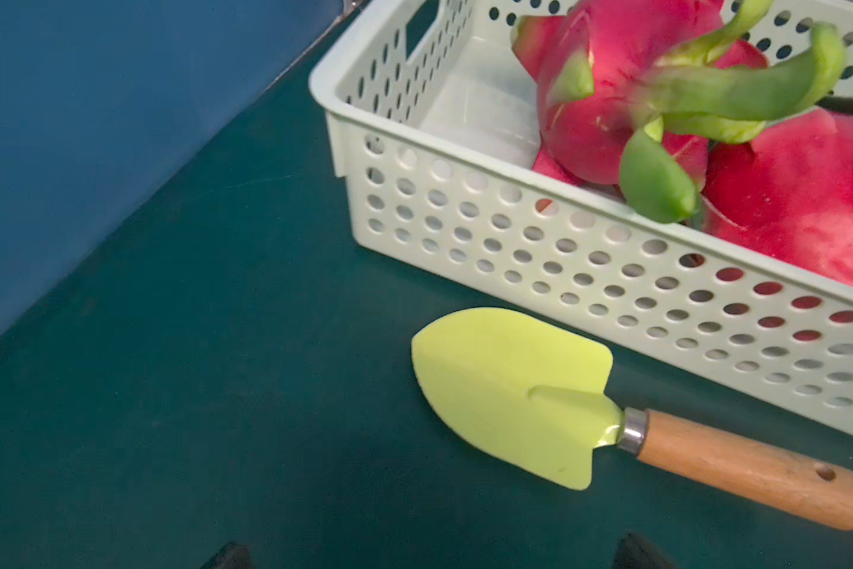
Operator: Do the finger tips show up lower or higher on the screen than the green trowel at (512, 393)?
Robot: Lower.
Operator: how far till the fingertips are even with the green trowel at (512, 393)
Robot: 8.8 centimeters.
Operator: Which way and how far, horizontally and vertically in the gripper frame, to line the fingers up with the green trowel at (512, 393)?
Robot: Right 3.9 centimeters, then down 2.7 centimeters.
